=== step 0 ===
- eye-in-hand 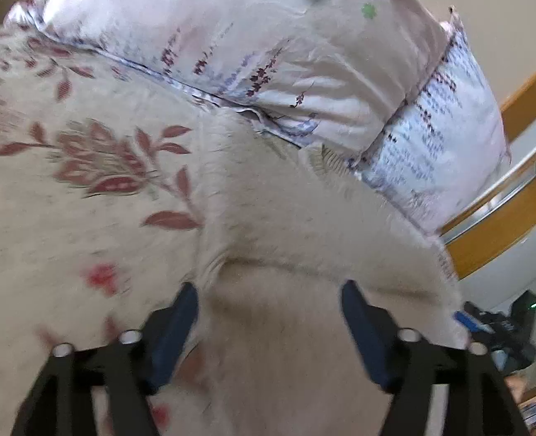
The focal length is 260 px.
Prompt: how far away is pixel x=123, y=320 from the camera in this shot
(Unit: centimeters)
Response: About 10.5 centimeters.

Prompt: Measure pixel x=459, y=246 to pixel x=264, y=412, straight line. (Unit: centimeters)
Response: About 202.1 centimeters.

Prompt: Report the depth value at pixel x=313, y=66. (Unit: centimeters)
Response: About 25.2 centimeters.

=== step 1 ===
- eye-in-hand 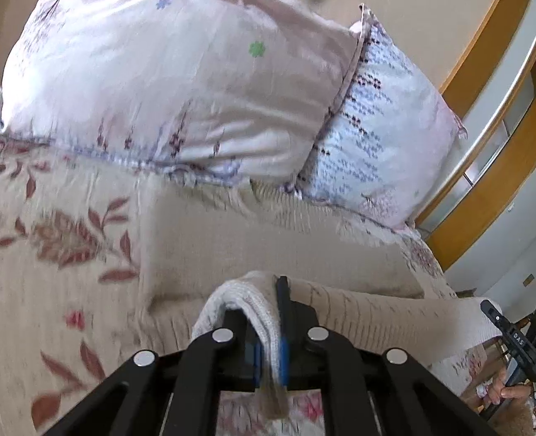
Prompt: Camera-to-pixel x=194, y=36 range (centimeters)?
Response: About 23.5 centimeters.

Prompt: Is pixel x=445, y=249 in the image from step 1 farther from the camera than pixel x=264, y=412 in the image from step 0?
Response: Yes.

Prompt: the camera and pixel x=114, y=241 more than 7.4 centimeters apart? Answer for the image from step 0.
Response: Yes.

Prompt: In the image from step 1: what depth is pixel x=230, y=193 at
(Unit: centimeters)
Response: About 37.8 centimeters.

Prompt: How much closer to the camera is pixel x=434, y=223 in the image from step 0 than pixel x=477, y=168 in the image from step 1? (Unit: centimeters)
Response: 81.3 centimeters.

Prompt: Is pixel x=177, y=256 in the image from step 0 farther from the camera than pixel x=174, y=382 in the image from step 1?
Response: Yes.

